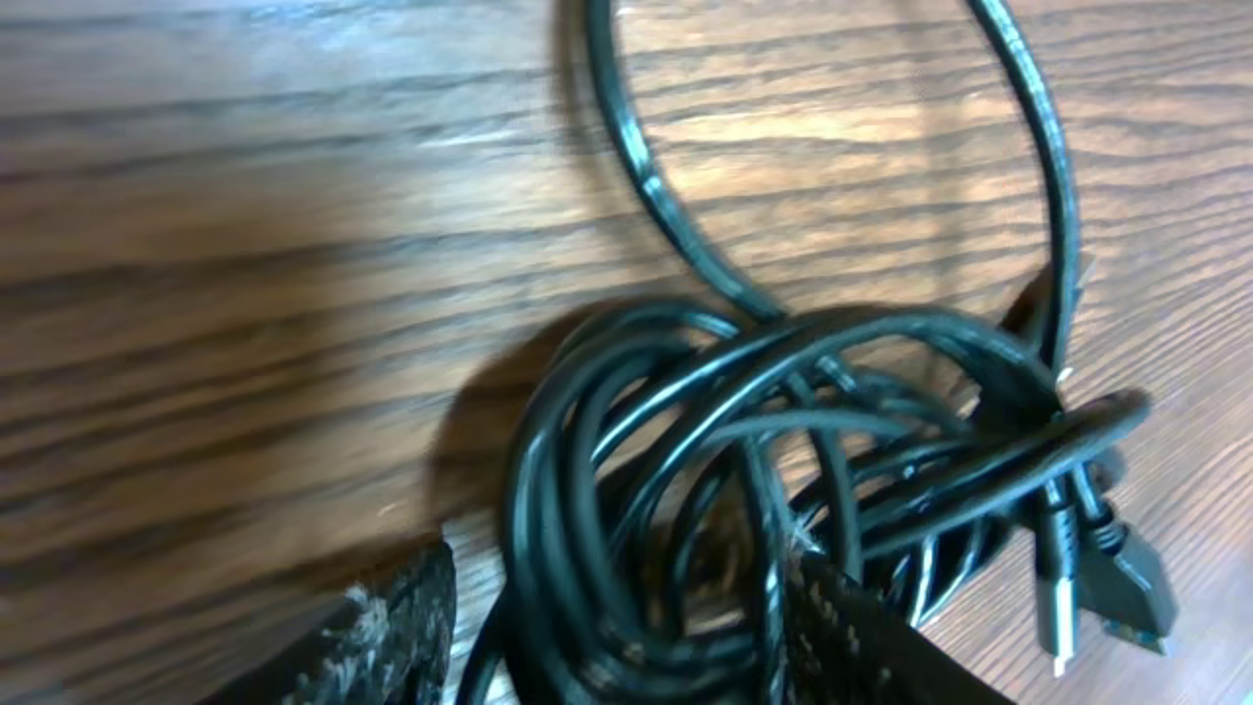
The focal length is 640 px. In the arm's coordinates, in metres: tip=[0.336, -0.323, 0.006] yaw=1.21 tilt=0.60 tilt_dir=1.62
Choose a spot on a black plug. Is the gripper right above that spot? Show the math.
Black plug: at (1124, 584)
Where the gripper would land: (622, 578)
Error right in the image ≈ 0.097 m
Error up in the image ≈ -0.017 m
Image right, in the arm's axes = (cos(yaw), sin(yaw)) = (cos(1.21), sin(1.21)) = (0.353, 0.936)
Image up, in the arm's axes = (-sin(yaw), cos(yaw)) = (-0.936, 0.353)
Move = error right · image right + error up · image up = 0.097 · (0.353, 0.936) + (-0.017) · (-0.936, 0.353) = (0.050, 0.085) m
Target = tip + move = (0.336, -0.323) + (0.050, 0.085) = (0.386, -0.238) m
Length of the move = √(0.050² + 0.085²) = 0.099 m
Lined up (within 0.02 m)? 0.099 ≥ 0.02, so no
